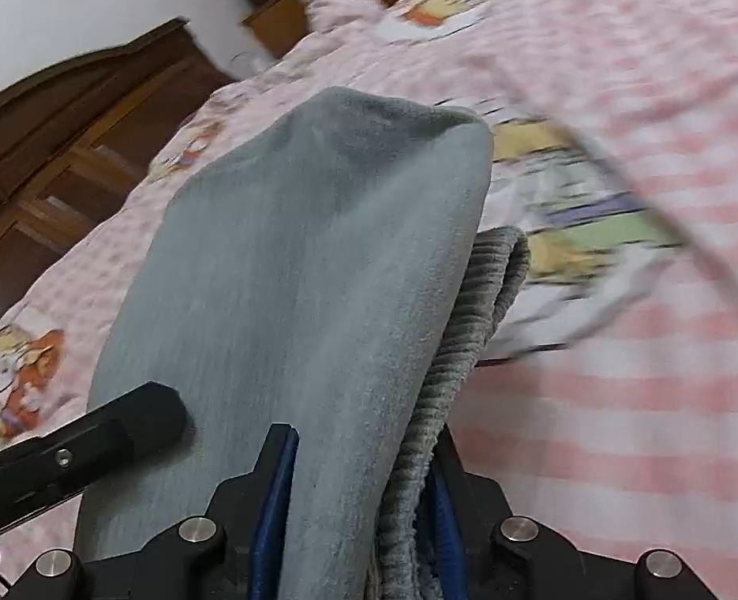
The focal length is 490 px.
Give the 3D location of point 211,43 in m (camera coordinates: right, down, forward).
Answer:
(-0.717, -1.185, 1.937)

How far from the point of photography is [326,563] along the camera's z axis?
3.02 inches

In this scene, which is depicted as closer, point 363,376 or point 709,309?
point 363,376

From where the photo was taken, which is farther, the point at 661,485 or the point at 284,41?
the point at 284,41

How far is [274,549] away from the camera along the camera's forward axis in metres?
0.078

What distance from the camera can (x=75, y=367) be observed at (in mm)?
564

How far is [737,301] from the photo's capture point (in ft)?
0.524

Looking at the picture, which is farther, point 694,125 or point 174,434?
point 694,125

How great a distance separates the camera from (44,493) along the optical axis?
13.5cm

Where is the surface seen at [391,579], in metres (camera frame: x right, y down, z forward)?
(0.005, 0.054, 0.083)

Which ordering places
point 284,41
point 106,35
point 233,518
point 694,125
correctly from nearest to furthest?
point 233,518
point 694,125
point 106,35
point 284,41

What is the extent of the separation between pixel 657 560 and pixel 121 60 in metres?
1.871

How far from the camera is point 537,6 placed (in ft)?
1.493

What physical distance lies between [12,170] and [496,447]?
141.3 cm

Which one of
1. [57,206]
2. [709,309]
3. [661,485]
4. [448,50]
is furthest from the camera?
[57,206]

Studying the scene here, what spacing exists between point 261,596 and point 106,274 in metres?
0.798

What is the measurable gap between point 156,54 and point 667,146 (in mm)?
1848

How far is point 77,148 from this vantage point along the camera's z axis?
3.857 ft

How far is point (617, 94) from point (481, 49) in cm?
18.3

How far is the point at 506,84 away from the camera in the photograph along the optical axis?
37.0 centimetres

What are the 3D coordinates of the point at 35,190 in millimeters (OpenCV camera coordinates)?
(-886, -298, 1050)

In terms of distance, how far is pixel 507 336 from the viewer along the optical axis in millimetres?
217

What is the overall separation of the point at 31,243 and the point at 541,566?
1.268m
